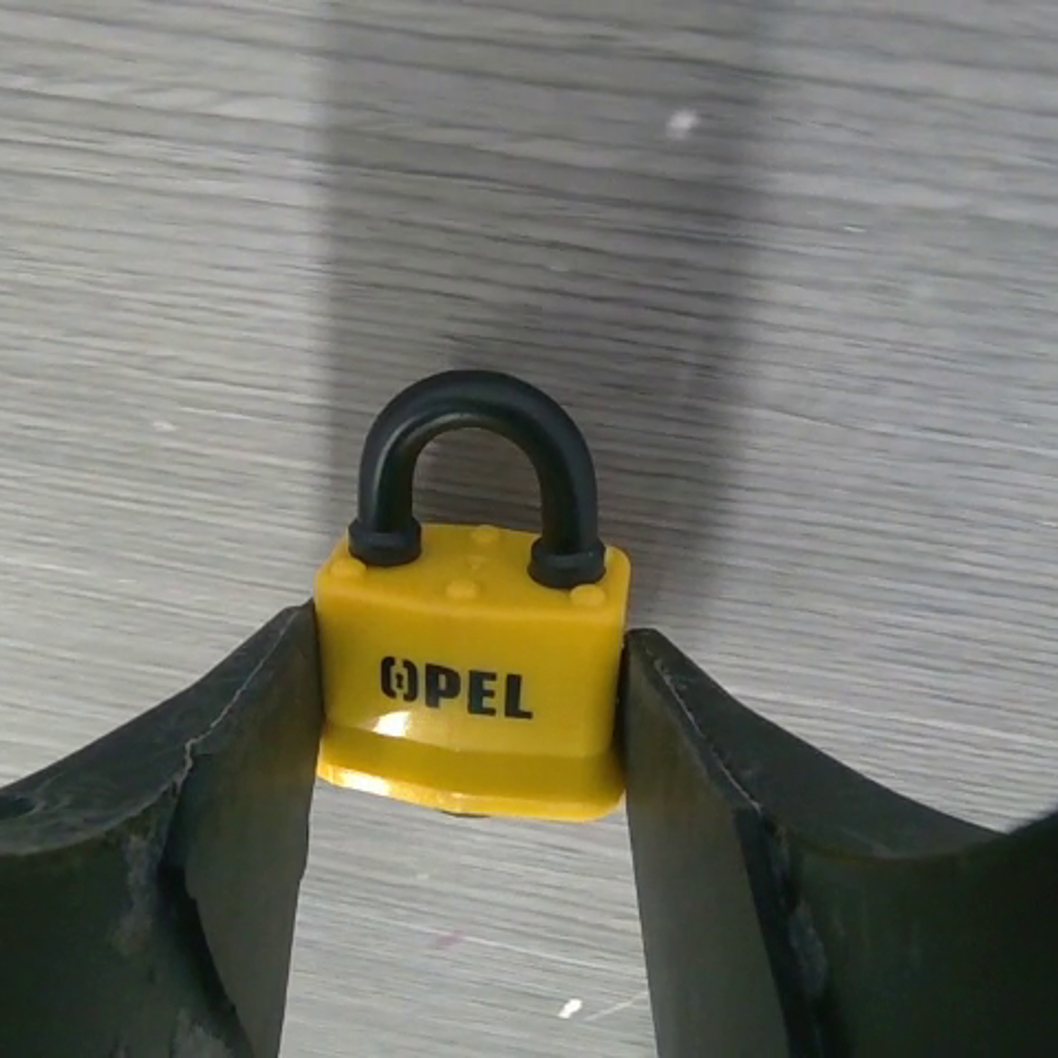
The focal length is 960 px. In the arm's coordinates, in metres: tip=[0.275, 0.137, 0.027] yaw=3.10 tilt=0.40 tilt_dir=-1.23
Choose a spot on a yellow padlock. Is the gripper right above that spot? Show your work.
Yellow padlock: at (470, 686)
Spot straight below the gripper: (475, 639)
Gap right in the picture ≈ 0.002 m
Gap up in the picture ≈ 0.004 m
Picture right, in the arm's axes = (cos(yaw), sin(yaw)) = (cos(3.10), sin(3.10)) = (-0.999, 0.042)
Picture up, in the arm's axes = (-sin(yaw), cos(yaw)) = (-0.042, -0.999)
Move = gap right * picture right + gap up * picture up = 0.002 * (-0.999, 0.042) + 0.004 * (-0.042, -0.999) = (-0.002, -0.004) m
Goal = tip + move = (0.275, 0.137) + (-0.002, -0.004) = (0.273, 0.133) m
Length of the move = sqrt((-0.002)^2 + (-0.004)^2) = 0.004 m
Lined up (within 0.02 m)? 0.004 < 0.02, so yes
